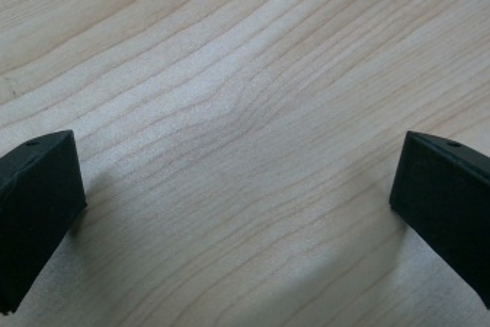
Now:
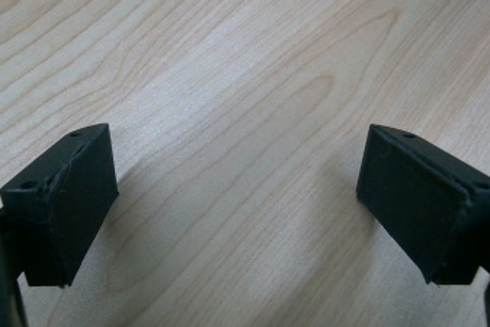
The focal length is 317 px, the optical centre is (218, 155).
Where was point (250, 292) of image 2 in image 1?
out of view
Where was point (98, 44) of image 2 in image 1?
[216, 64]
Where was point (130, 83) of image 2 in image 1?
[247, 119]
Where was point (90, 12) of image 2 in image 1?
[212, 25]
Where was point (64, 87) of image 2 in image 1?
[175, 110]
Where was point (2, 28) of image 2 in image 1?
[116, 27]
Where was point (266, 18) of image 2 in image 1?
[409, 68]
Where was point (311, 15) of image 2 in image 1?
[463, 74]
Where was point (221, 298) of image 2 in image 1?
out of view
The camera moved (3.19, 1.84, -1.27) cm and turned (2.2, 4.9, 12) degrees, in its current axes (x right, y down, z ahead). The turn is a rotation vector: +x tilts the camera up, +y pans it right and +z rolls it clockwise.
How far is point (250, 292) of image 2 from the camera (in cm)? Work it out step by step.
In image 1: out of view, so can't triangulate
Depth: about 9.3 cm
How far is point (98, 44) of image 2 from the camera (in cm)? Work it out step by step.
In image 1: (216, 64)
Lens distortion: small
Corrected for the turn = (216, 64) rotated by (-2.2, -4.9, -12) degrees = (172, 82)
Disparity in x = 172 - 98 = 74 px
Pixels from centre = 172 - 218 = -46 px
Depth = (focal length * move right - pixels from centre * move ahead) / disparity = (317 * 3.19 - (-46) * (-1.27)) / 74 = (1011.23 - 58.42) / 74 = 952.81 / 74 = 12.9 cm
